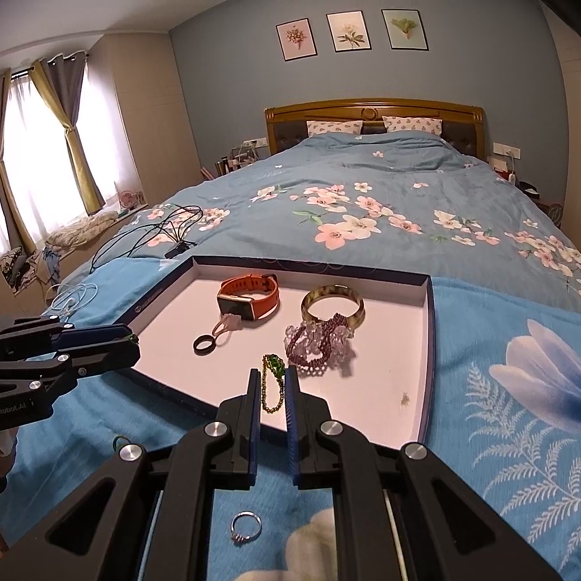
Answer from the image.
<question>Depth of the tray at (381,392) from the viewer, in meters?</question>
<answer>0.185 m</answer>
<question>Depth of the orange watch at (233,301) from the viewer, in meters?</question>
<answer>0.268 m</answer>
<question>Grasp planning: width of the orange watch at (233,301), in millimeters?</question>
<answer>62 mm</answer>
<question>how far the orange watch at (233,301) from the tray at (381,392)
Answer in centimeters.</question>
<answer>16.1 cm</answer>
